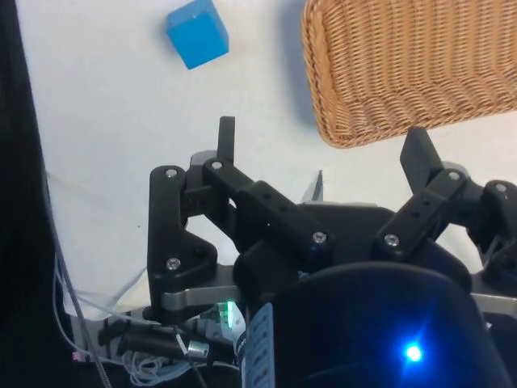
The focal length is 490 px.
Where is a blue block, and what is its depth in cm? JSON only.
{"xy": [196, 31], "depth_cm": 50.9}
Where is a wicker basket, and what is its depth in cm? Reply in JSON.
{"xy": [393, 65], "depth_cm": 58.7}
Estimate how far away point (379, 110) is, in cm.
60.6
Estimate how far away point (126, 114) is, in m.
0.622
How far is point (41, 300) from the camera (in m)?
1.008
